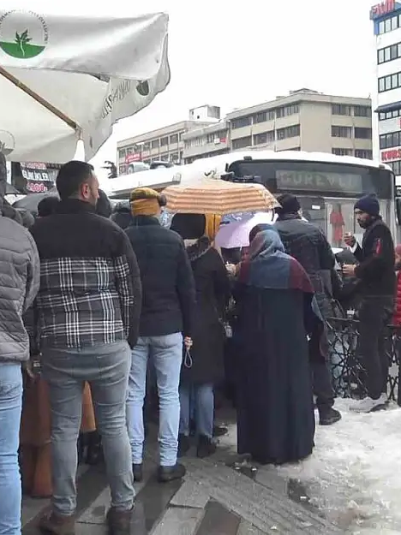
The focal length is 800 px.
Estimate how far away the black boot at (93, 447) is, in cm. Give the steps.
Edges: (93, 431), (95, 464)
Actual span: about 24.4 cm
Span in pixels = sqrt((95 - 93)^2 + (464 - 431)^2) = 33 px
Distance from the camera = focal length * actual span / span in pixels = 800 * 24.4 / 33 = 591.5 cm
